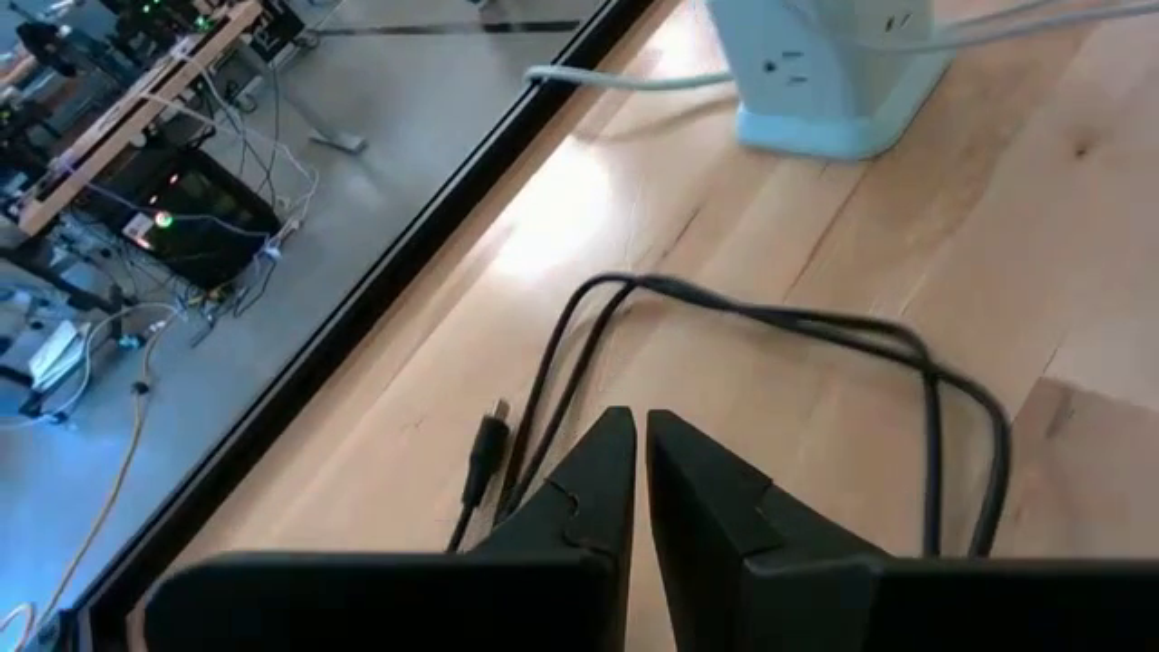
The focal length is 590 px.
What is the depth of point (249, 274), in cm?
273.7
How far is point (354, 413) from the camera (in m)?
0.34
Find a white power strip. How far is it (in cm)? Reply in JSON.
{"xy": [830, 93], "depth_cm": 24.7}
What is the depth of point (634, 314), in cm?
27.3
